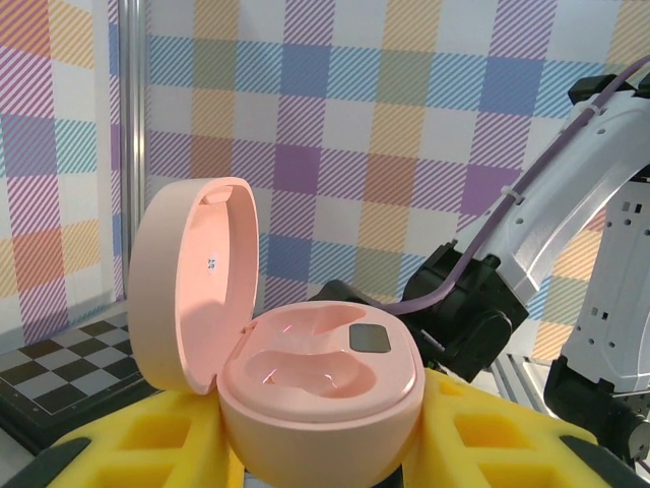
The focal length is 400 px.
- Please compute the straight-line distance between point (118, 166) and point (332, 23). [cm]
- roughly 49 cm
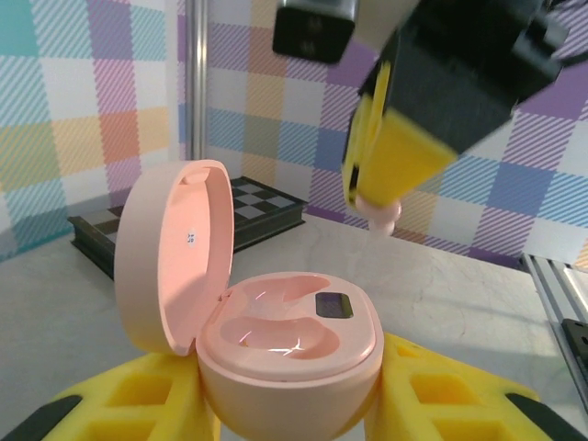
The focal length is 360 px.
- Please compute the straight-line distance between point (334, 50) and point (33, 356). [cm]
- roughly 39 cm
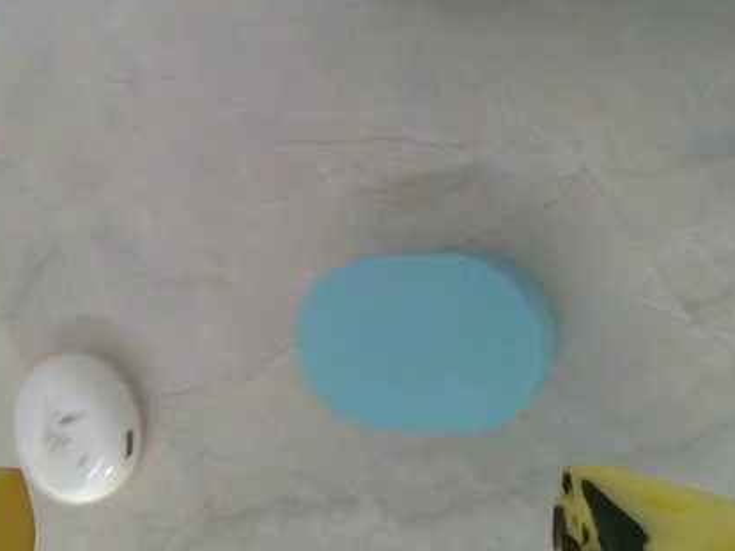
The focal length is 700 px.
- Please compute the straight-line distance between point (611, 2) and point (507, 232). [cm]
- roughly 6 cm
